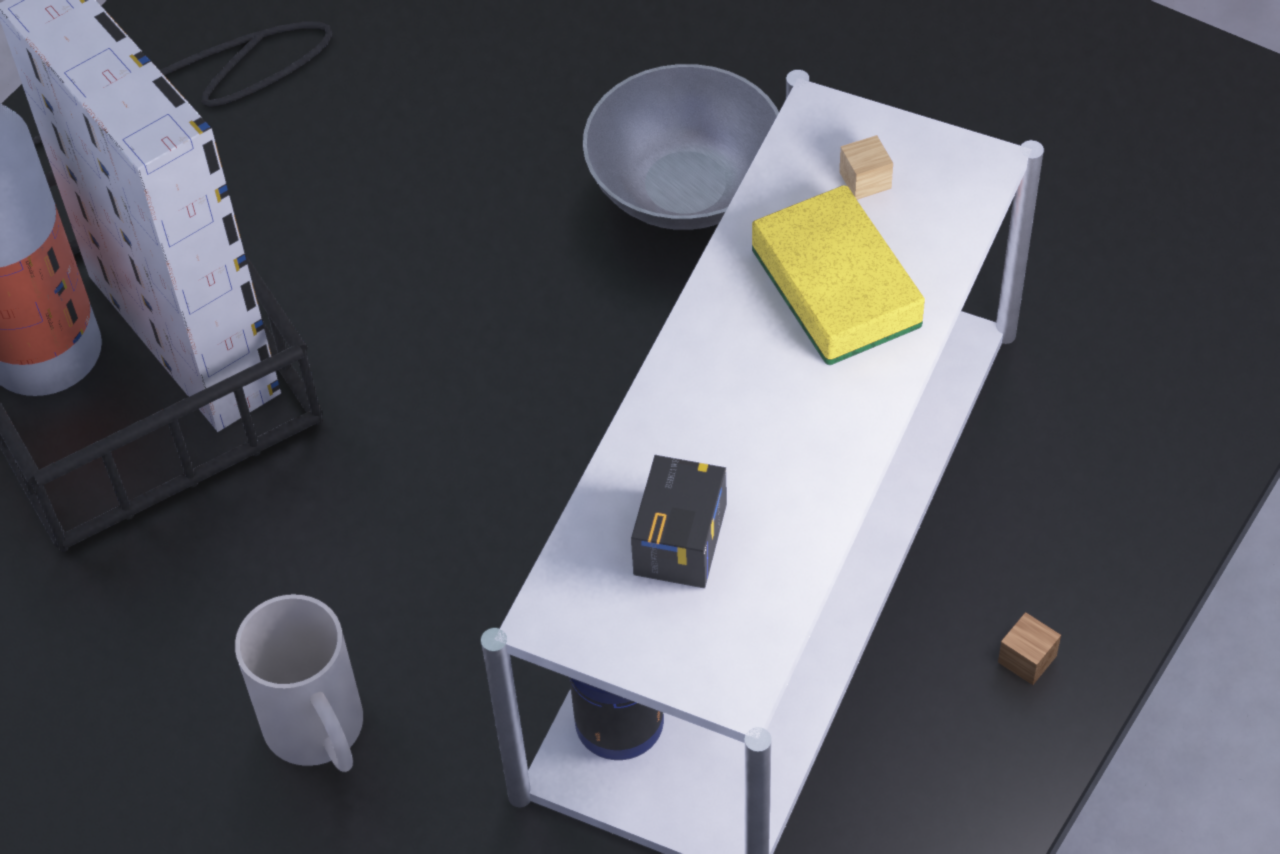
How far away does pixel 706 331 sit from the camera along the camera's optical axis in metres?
1.651

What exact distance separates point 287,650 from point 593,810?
236 millimetres

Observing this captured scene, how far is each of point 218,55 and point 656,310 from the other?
1.490ft

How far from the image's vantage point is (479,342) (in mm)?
1918

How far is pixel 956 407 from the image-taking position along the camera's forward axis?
6.087 ft

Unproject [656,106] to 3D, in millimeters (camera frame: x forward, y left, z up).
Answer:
(2010, -13, 255)

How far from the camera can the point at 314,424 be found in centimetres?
187.4

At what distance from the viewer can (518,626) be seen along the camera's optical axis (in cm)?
153.0

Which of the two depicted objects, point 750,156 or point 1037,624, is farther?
point 750,156

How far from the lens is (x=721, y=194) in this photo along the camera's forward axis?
6.518 ft

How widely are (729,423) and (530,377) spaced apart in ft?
1.059

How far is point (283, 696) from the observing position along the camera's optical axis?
163.9 centimetres

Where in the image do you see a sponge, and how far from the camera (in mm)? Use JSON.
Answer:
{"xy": [837, 275], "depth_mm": 1635}

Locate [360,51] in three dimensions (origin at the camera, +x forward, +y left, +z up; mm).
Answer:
(2092, 231, 311)

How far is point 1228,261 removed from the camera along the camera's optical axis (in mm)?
1937

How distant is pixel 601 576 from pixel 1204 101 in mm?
764

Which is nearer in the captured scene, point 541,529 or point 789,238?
point 789,238

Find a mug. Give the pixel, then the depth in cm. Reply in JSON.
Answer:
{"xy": [294, 655], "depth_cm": 172.8}

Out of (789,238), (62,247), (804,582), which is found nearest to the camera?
(804,582)
